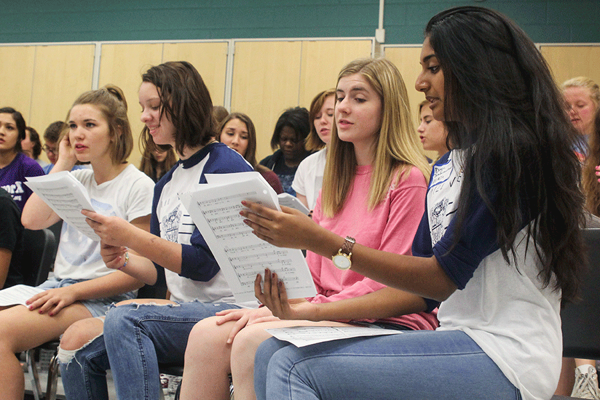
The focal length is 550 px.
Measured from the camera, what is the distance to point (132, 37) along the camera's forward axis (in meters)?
5.49

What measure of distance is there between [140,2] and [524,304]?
5404 millimetres

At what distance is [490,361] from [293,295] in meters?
0.37

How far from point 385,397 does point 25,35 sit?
6.09 metres

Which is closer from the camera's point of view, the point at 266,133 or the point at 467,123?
the point at 467,123

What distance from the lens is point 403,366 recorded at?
0.88 metres

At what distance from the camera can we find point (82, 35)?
5.60 metres

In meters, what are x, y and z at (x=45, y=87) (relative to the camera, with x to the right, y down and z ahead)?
(-2.32, -1.02, 4.98)

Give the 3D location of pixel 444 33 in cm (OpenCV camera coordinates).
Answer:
(26, -30, 99)

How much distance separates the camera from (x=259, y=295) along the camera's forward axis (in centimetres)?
108

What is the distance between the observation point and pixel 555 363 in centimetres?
91

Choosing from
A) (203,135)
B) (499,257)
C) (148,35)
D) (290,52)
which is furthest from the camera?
(148,35)

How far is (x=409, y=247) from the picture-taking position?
51.1 inches

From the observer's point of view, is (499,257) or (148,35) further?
(148,35)

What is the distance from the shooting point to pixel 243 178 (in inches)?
38.7

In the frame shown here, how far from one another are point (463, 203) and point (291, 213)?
292 millimetres

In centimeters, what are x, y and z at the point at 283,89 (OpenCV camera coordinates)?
(-14, -90, 447)

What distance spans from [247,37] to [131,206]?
363cm

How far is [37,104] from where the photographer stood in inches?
196

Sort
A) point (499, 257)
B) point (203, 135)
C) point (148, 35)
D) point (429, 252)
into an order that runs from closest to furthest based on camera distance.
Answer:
point (499, 257), point (429, 252), point (203, 135), point (148, 35)

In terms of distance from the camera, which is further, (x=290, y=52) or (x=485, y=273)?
(x=290, y=52)

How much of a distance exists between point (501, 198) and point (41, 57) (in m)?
5.07

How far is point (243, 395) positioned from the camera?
3.81 feet
